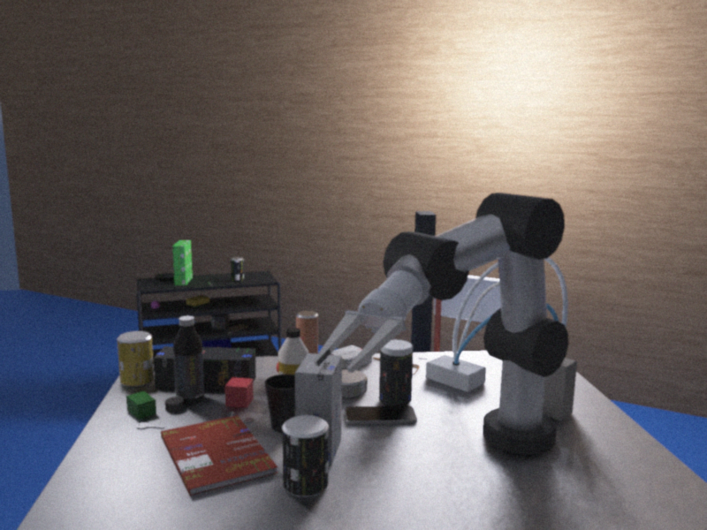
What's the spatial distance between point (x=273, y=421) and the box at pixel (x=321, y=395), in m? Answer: 0.19 metres.
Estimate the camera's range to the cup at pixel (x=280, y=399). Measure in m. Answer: 1.21 metres.
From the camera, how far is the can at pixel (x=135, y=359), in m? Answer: 1.42 metres.
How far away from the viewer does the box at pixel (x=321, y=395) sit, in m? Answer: 1.09 metres.
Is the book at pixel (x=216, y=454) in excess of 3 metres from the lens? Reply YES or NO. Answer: NO.
